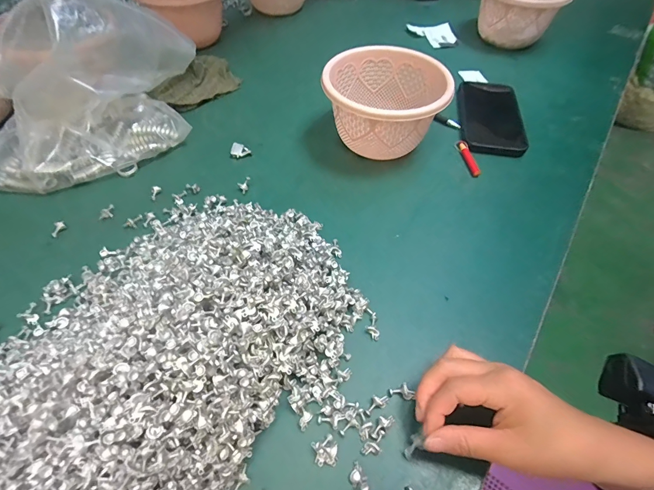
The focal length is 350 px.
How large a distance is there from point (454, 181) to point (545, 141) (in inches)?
6.05

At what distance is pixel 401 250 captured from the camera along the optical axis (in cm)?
35.8

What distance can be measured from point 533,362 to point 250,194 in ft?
3.135

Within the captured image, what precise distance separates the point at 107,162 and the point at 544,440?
478 mm

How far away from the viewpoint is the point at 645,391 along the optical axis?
232 millimetres

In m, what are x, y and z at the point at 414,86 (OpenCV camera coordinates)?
(0.112, -0.205, 0.442)

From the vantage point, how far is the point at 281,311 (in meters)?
0.258

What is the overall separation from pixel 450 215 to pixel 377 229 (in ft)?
0.297

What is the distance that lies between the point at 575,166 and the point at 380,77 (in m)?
0.275

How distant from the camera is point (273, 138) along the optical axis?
0.458 metres

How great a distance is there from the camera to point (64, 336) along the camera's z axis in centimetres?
26.8

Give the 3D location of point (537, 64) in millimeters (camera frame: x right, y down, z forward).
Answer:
(348, -300, 566)

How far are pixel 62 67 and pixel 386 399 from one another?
0.431 meters

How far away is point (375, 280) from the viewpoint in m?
0.336

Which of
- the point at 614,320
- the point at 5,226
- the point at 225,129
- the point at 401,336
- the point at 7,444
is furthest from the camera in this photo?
the point at 614,320

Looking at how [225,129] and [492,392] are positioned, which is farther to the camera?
[225,129]

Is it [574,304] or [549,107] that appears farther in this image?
[574,304]

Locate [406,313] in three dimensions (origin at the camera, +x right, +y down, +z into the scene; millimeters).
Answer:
(74, 62, 322)

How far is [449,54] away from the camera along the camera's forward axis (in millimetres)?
578

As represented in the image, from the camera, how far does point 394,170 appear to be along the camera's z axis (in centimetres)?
42.0

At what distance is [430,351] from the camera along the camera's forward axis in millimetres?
301

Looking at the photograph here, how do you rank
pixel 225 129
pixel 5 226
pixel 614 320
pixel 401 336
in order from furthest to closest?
1. pixel 614 320
2. pixel 225 129
3. pixel 5 226
4. pixel 401 336

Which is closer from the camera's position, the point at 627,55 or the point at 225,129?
the point at 225,129
